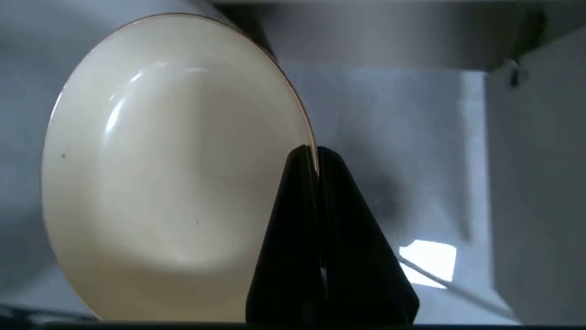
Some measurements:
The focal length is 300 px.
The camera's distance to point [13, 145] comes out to 55.9 centimeters.
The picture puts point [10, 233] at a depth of 54.9 centimeters.
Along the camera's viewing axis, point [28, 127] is 56.7 centimeters out.
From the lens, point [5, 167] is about 55.5 centimeters away.
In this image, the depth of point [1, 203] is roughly 55.3 centimeters.
